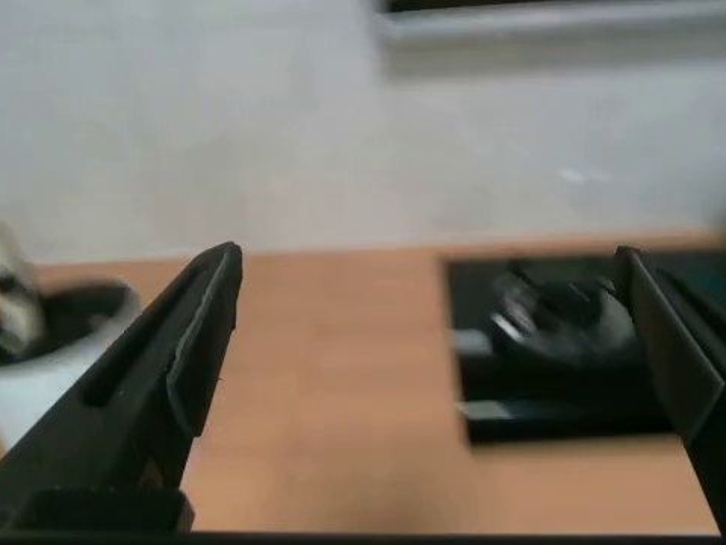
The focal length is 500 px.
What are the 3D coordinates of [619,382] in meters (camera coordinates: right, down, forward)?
(0.302, 0.129, 0.560)

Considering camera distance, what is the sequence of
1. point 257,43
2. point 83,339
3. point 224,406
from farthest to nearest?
1. point 257,43
2. point 224,406
3. point 83,339

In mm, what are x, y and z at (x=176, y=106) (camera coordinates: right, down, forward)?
(-312, -278, 842)

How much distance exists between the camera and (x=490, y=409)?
547 mm

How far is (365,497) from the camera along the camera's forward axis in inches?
18.71

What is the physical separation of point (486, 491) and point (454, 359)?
178mm

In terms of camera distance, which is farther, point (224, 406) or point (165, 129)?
point (165, 129)

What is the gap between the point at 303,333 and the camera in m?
0.685

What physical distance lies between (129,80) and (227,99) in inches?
6.32

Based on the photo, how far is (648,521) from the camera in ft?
1.402

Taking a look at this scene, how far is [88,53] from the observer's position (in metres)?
0.805

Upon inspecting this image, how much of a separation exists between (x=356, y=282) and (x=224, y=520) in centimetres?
40.0

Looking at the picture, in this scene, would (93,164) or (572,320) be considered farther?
(93,164)

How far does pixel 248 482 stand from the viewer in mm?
500

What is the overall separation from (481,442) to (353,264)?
0.395 m

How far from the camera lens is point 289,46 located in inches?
30.16

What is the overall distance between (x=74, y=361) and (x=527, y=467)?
1.387 feet

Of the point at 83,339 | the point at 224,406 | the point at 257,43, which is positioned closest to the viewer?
the point at 83,339

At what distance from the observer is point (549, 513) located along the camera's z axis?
1.461 feet

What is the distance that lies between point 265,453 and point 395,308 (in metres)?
0.278

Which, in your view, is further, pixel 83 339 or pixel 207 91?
pixel 207 91

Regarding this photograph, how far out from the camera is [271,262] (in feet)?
2.786

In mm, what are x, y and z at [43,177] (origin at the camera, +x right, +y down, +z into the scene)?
(-583, -173, 931)
